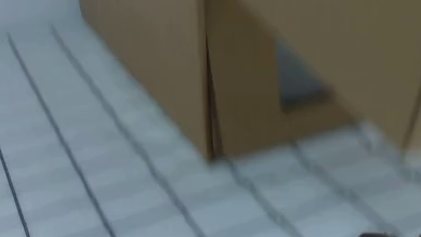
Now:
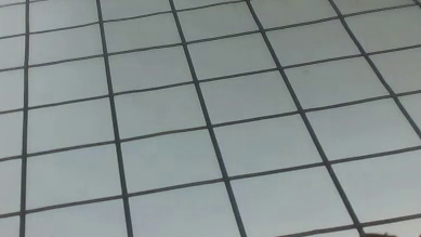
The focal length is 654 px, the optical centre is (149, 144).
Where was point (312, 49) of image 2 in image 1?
out of view
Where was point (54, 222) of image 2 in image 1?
out of view
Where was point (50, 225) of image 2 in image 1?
out of view
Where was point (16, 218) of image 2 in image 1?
out of view
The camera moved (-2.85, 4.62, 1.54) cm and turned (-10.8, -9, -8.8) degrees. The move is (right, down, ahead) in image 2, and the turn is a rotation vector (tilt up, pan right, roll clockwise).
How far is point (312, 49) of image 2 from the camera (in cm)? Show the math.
Match in image 1: out of view, so can't triangulate
Estimated depth: about 36.8 cm
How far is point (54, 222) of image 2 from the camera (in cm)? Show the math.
Match in image 1: out of view, so can't triangulate
Estimated depth: about 29.1 cm
